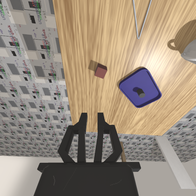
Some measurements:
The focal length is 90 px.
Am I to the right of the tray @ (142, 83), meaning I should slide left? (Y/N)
N
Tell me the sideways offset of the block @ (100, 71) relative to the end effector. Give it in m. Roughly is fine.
That's 0.02m right.
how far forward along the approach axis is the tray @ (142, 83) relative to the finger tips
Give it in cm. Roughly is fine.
The tray @ (142, 83) is 28cm ahead.
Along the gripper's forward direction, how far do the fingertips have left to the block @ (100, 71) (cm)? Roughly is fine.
24cm from the fingertips.
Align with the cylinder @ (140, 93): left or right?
Confirmed: right.
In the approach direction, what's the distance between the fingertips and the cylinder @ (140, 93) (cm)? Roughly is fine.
Around 25cm forward.
